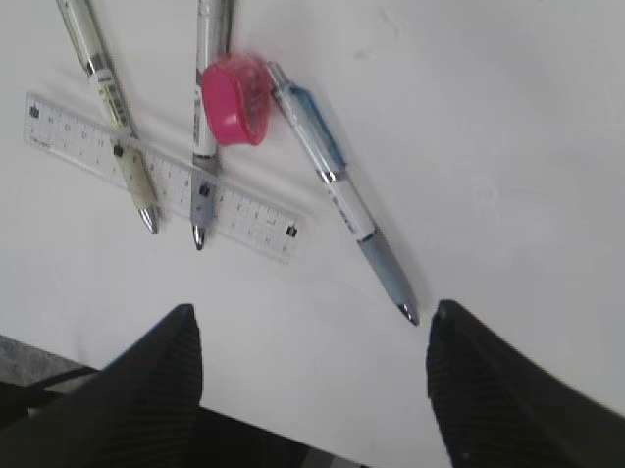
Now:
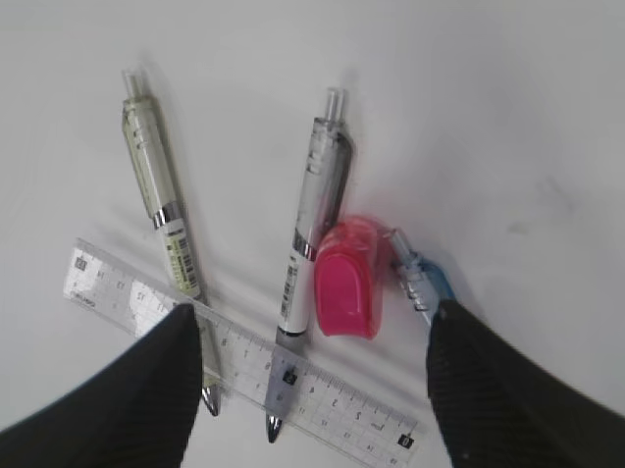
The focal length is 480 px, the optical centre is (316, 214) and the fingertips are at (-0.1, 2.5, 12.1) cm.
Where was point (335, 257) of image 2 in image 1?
[214, 71]
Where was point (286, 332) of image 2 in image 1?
[198, 155]
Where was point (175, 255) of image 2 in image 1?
[106, 98]
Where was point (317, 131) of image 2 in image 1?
out of view
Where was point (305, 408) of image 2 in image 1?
[218, 215]
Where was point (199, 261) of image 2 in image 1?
[128, 106]
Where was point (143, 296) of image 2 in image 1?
[86, 135]
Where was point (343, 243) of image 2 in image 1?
[222, 64]
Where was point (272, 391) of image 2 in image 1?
[193, 204]
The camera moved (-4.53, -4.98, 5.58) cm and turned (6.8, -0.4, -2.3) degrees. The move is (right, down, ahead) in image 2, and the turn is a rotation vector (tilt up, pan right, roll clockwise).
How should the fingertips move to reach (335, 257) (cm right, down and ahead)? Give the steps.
In image 1: (214, 71)
Lens distortion: small
With the camera's turn undone = (214, 71) rotated by (-6.8, 0.4, 2.3) degrees = (225, 128)
Disparity in y = 128 - 257 = -129 px
Pixels from centre = 128 - 214 = -86 px
Depth = (focal length * move down - pixels from centre * move ahead) / disparity = (480 * (-4.98) - (-86) * 5.58) / (-129) = (-2390.4 - (-479.88)) / (-129) = -1910.52 / (-129) = 14.8 cm
Right of the camera = (x - centre x) * depth / focal length = (335 - 316) * 14.8 / 480 = 0.6 cm
Down from the camera = (y - centre y) * depth / focal length = (257 - 214) * 14.8 / 480 = 1.3 cm
From the fingertips = (right, down, depth) - fingertips = (0.6, 1.3, 14.8) - (-0.1, 2.5, 12.1) = (0.7, -1.2, 2.7) cm
Between the fingers? no
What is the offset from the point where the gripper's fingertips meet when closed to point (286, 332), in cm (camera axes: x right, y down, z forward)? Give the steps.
In image 1: (198, 155)
Lens distortion: small
With the camera's turn undone = (198, 155) rotated by (-6.8, 0.4, 2.3) degrees = (204, 208)
Disparity in y = 208 - 332 = -124 px
Pixels from centre = 208 - 214 = -6 px
Depth = (focal length * move down - pixels from centre * move ahead) / disparity = (480 * (-4.98) - (-6) * 5.58) / (-124) = (-2390.4 - (-33.48)) / (-124) = -2356.92 / (-124) = 19.0 cm
Right of the camera = (x - centre x) * depth / focal length = (286 - 316) * 19.0 / 480 = -1.2 cm
Down from the camera = (y - centre y) * depth / focal length = (332 - 214) * 19.0 / 480 = 4.7 cm
From the fingertips = (right, down, depth) - fingertips = (-1.2, 4.7, 19.0) - (-0.1, 2.5, 12.1) = (-1.1, 2.2, 6.9) cm
Between the fingers? no
